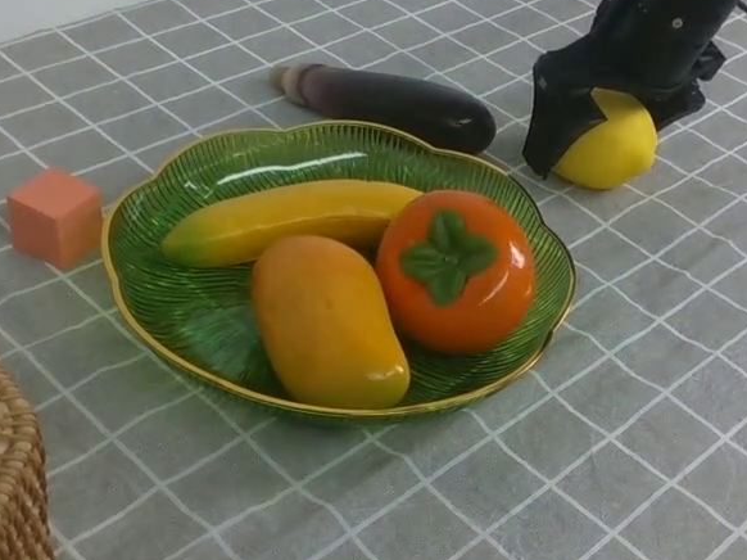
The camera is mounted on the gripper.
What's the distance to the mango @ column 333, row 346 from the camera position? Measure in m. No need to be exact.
About 0.54 m.
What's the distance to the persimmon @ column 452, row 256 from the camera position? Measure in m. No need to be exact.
About 0.58 m.
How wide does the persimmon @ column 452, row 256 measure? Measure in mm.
About 79 mm.
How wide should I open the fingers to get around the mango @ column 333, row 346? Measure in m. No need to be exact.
About 0.06 m.
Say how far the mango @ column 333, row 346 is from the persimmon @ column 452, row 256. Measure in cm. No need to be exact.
About 8 cm.
